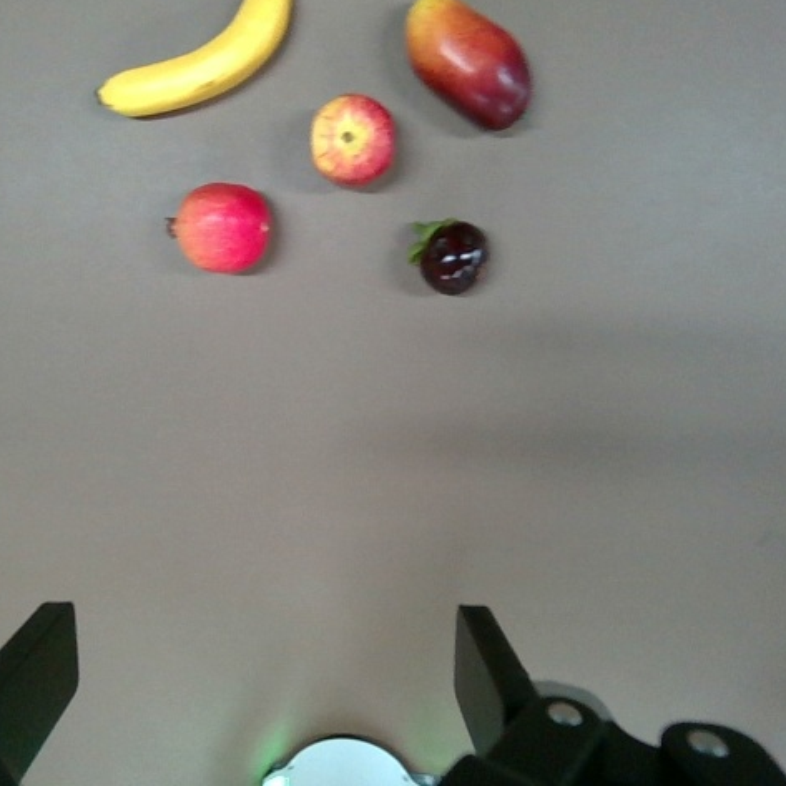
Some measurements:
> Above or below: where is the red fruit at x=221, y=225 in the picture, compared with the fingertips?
above
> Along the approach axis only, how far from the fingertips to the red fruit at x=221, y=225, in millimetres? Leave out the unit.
376
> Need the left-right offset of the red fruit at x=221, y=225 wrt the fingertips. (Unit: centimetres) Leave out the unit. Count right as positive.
-6
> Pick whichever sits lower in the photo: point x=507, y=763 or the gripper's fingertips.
point x=507, y=763
